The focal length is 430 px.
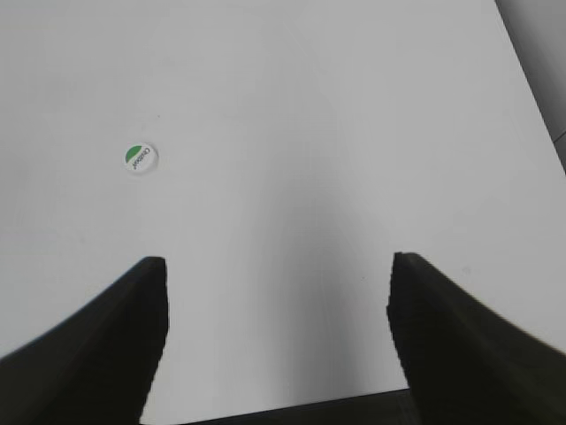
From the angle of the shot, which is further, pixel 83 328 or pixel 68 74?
pixel 68 74

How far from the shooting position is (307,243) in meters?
0.380

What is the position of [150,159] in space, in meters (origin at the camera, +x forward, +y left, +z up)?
(0.400, 0.123, 0.034)

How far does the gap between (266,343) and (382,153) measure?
200mm

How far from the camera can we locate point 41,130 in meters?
0.418

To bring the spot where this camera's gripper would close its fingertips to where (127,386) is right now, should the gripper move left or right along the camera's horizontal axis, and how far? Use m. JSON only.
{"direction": "left", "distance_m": 0.032}

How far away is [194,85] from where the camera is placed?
436 mm

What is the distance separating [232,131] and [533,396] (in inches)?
14.93

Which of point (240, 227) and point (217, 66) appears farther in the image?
point (217, 66)

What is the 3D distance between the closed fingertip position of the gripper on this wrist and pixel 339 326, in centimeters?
25.3

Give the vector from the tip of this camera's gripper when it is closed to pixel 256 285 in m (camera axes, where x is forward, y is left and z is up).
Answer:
(0.247, 0.023, -0.050)

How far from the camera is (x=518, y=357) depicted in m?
0.072

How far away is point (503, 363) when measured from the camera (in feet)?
0.229

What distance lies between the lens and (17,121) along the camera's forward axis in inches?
16.59

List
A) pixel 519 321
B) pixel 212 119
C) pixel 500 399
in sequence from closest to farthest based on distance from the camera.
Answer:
pixel 500 399, pixel 519 321, pixel 212 119

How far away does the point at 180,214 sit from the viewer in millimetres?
390

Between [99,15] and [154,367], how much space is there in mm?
455

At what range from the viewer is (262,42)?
0.454m

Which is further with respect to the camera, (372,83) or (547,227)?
(372,83)

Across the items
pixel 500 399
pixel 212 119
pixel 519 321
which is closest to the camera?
pixel 500 399

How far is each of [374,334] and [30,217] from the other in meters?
0.315

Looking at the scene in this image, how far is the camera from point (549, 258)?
14.76 inches

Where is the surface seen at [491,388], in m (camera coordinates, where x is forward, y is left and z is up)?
(0.069, -0.032, -0.030)

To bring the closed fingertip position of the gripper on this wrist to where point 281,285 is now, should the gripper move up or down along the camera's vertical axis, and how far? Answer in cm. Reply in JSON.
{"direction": "down", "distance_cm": 5.0}

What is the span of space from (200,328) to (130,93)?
0.239m

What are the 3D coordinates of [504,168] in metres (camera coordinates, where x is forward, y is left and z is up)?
(0.405, -0.203, 0.026)

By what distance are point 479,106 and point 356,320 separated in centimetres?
24.1
